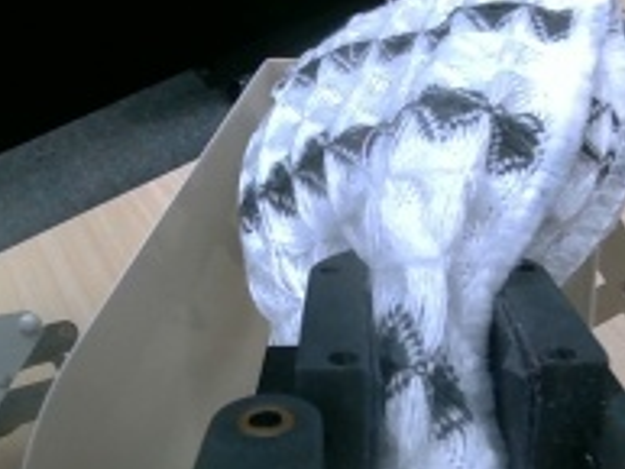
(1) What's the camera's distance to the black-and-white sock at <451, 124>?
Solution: I'd say 0.093 meters.
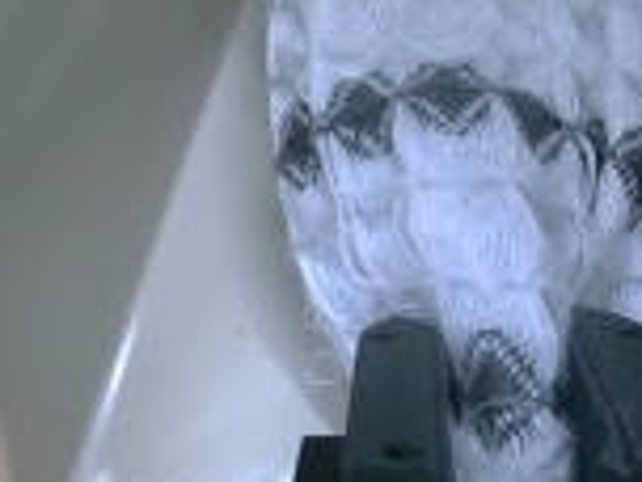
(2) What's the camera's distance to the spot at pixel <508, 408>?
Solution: I'd say 0.087 meters.
